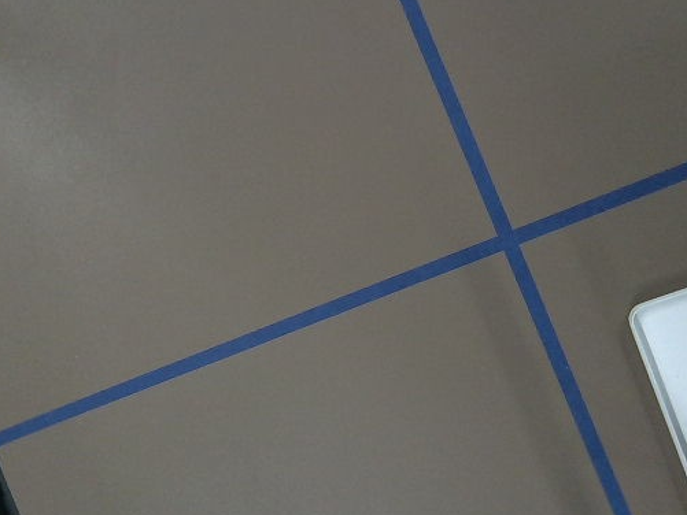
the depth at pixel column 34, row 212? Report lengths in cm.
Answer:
45.9
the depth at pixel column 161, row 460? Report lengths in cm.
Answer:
45.6
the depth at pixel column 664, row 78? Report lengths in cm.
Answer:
38.7
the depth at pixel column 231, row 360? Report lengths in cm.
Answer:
44.3
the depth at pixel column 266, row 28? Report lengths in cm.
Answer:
42.4
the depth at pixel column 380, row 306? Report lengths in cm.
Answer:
42.4
